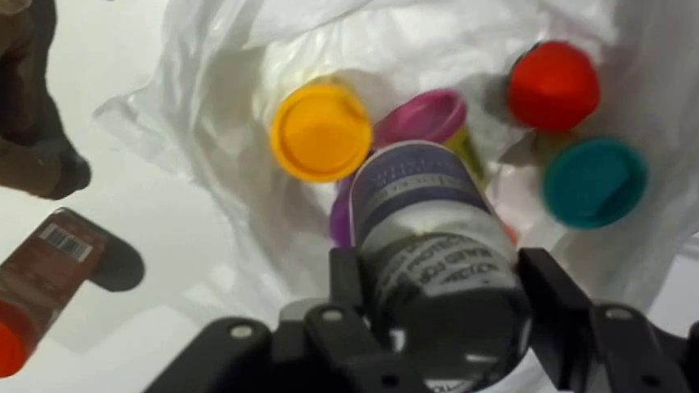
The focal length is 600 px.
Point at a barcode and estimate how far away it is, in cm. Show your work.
Pixel: (66, 242)
Edges: (44, 230), (86, 255)
Size in the image = sqrt((86 - 44)**2 + (255 - 230)**2) = 49 px
Physical size ~ 2.9 cm
Depth = focal length * physical size / size in the image = 600 * 2.9 / 49 = 35.5 cm
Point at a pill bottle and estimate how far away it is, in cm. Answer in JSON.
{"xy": [430, 223], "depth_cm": 15.3}
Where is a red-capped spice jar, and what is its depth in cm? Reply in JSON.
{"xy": [29, 287], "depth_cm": 33.2}
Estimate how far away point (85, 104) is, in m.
0.362
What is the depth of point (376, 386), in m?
0.094
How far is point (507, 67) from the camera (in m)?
0.325
